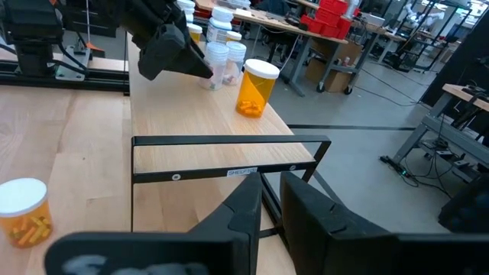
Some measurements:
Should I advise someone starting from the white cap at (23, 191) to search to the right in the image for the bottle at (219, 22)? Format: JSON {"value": "yes"}
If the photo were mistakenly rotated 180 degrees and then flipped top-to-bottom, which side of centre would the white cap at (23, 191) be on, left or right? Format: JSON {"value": "right"}
